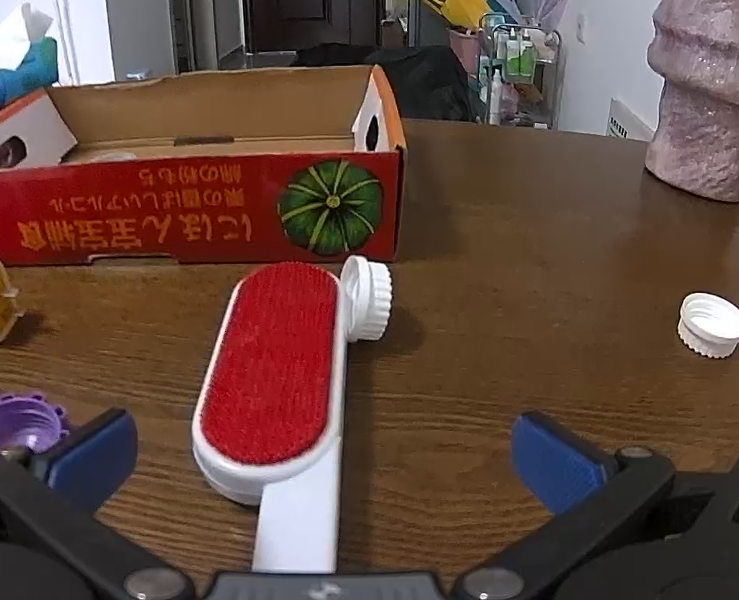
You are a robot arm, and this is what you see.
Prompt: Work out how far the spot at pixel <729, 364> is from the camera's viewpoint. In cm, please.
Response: 26.6 cm.

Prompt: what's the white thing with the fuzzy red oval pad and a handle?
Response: a lint brush

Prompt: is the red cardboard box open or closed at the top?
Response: it's open at the top.

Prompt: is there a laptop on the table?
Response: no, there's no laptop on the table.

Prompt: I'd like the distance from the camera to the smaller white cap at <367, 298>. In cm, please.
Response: 25.4 cm.

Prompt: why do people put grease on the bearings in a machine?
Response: it cuts down friction and wear so the parts turn smoothly.

